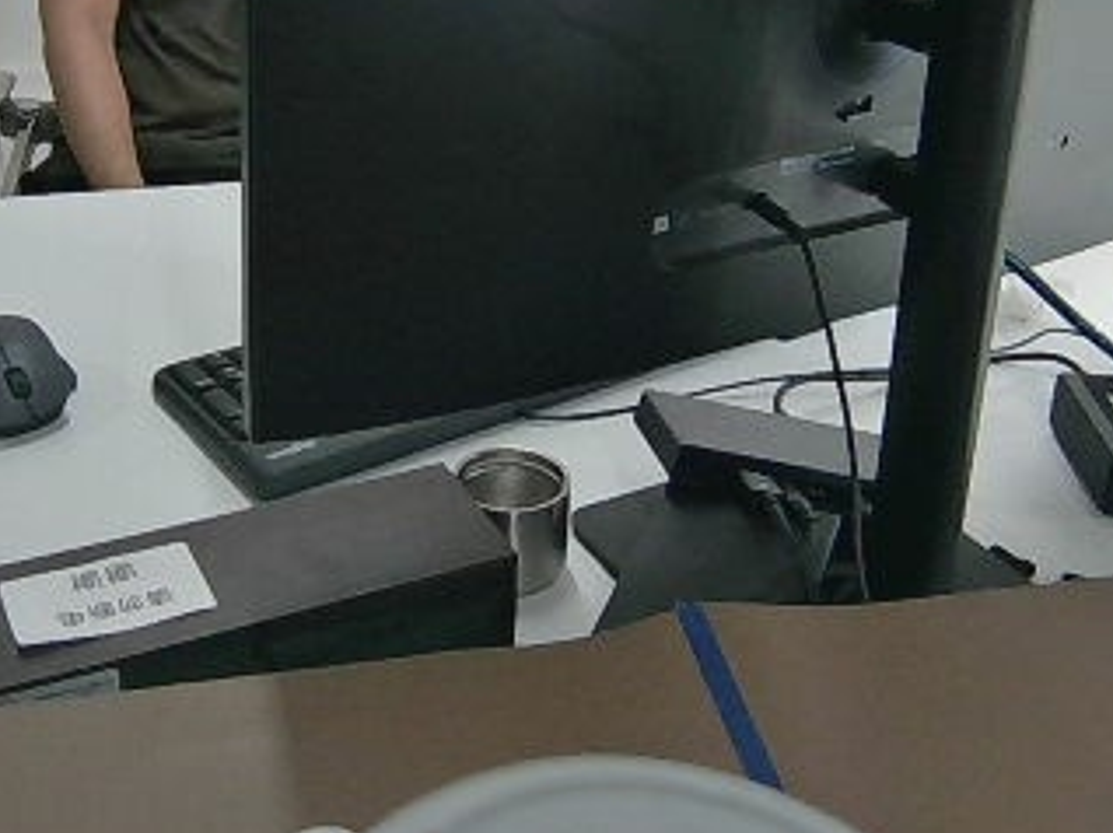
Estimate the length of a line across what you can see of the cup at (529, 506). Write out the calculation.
True size ≈ 6.6 cm
Opposite edges: (498, 448), (562, 568)
Size in the image = √((562 − 498)² + (568 − 448)²) = 136 px
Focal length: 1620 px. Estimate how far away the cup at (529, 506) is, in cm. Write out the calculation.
Depth = focal length × true size ÷ size in the image = 1620 × 6.6 ÷ 136 = 78.6 cm
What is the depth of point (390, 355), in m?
0.64
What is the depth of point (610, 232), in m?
0.66
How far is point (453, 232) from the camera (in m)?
0.62
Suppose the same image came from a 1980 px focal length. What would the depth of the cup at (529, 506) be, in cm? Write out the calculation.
Depth = focal length × true size ÷ size in the image = 1980 × 6.6 ÷ 136 = 96.1 cm
